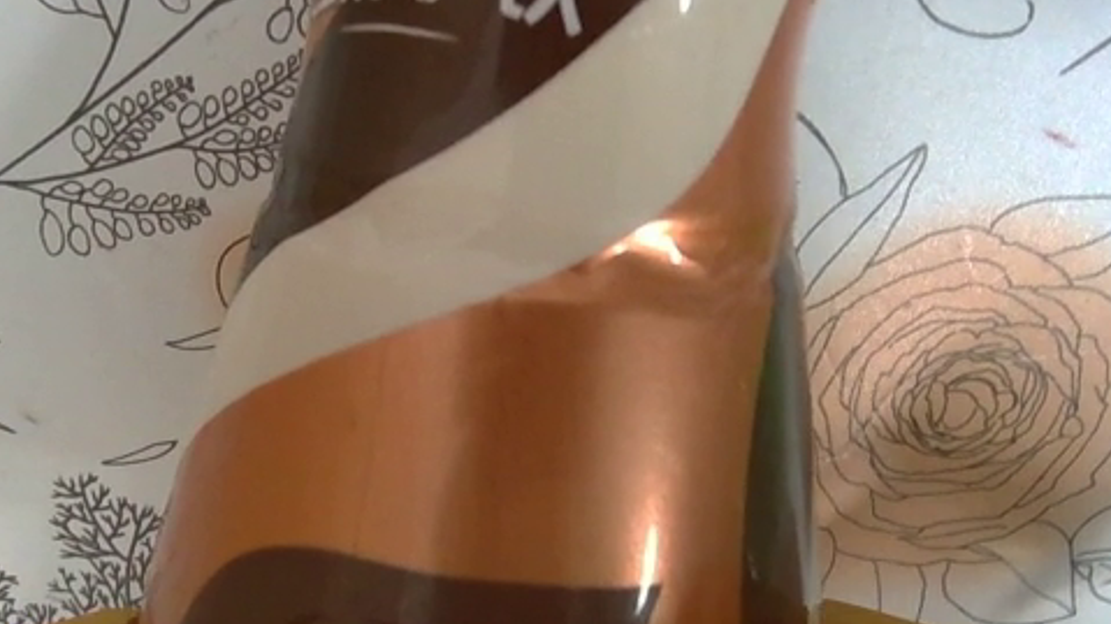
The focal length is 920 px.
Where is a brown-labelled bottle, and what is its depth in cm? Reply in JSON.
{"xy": [478, 613], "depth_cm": 5.7}
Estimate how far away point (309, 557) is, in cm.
6.0
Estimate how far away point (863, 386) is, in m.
0.10
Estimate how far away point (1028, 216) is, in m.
0.09
